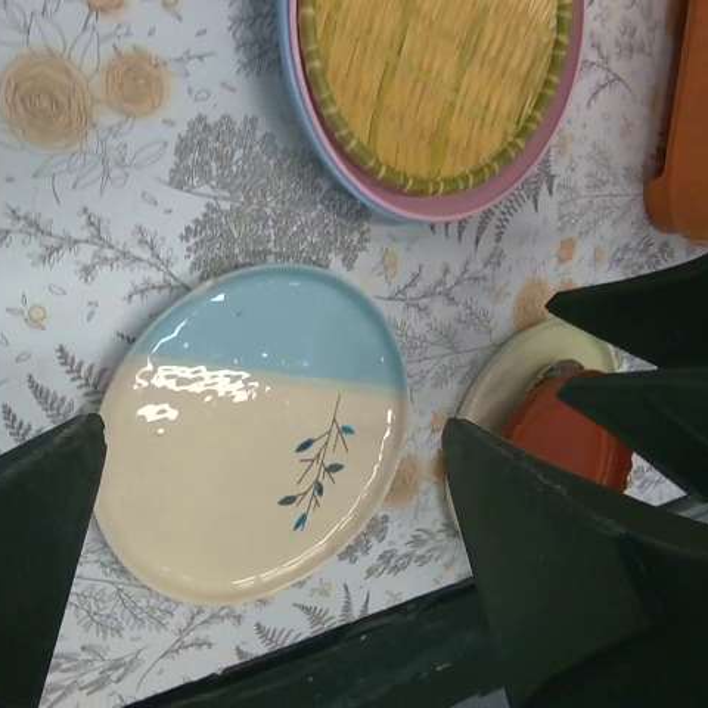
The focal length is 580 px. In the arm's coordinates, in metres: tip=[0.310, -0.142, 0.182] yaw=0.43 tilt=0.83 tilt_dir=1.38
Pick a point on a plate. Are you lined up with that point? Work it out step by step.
Plate: at (254, 412)
Going straight down, the gripper lands at: (98, 329)
Error right in the picture ~ 0.084 m
Error up in the picture ~ -0.055 m
Picture right, in the arm's axes = (cos(yaw), sin(yaw)) = (cos(0.43), sin(0.43)) = (0.909, 0.417)
Picture up, in the arm's axes = (-sin(yaw), cos(yaw)) = (-0.417, 0.909)
Move = error right * picture right + error up * picture up = 0.084 * (0.909, 0.417) + (-0.055) * (-0.417, 0.909) = (0.099, -0.015) m
Goal = tip + move = (0.310, -0.142) + (0.099, -0.015) = (0.409, -0.157) m
Distance to move = sqrt(0.099**2 + (-0.015)**2) = 0.100 m
Lined up (within 0.02 m)? 0.100 >= 0.02, so no
